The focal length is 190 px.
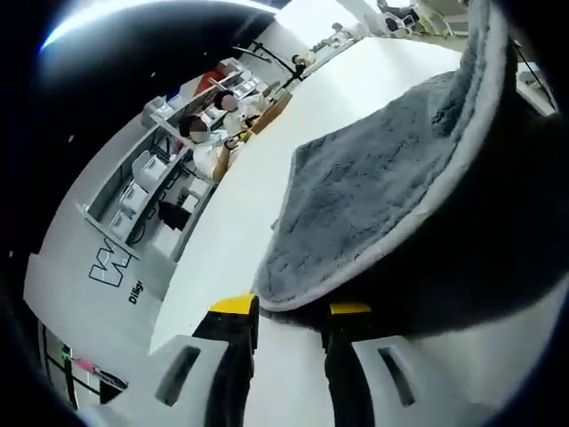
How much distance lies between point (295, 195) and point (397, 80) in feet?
1.008

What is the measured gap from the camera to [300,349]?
12.5 cm

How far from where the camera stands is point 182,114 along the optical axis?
2.496 meters

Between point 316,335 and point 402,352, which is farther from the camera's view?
point 316,335

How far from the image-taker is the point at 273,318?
168mm

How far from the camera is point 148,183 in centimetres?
182.9

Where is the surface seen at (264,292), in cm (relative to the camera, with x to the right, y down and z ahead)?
(-2.3, 7.7, 17.0)

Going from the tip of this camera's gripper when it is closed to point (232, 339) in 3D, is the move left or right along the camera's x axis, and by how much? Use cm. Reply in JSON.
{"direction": "left", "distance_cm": 2.1}

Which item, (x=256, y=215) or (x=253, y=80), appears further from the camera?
(x=253, y=80)

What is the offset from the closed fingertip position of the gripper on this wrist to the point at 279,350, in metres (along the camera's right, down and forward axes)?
(-0.005, 0.075, 0.014)

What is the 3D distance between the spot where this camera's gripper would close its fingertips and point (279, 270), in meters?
0.048

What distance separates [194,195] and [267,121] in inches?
75.52

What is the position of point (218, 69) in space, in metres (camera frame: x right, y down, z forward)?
(-1.833, -3.750, 3.601)

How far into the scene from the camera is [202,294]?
344mm

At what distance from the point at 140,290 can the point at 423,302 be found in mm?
2535

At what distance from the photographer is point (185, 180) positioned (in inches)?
104.10

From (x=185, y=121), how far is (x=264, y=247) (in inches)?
64.99

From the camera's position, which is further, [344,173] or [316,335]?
[344,173]

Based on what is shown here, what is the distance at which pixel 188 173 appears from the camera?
266.7 centimetres

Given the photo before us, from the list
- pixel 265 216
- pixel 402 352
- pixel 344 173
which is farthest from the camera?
pixel 265 216

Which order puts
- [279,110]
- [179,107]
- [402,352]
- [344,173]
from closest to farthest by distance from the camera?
[402,352]
[344,173]
[279,110]
[179,107]

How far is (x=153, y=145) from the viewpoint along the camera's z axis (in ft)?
7.196

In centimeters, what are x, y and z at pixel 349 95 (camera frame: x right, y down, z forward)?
(14.7, -28.0, 36.7)

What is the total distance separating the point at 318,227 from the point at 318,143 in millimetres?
148

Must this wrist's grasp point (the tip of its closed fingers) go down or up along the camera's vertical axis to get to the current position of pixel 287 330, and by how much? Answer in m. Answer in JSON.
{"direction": "down", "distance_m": 0.056}

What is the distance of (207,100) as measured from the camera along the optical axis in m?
3.147
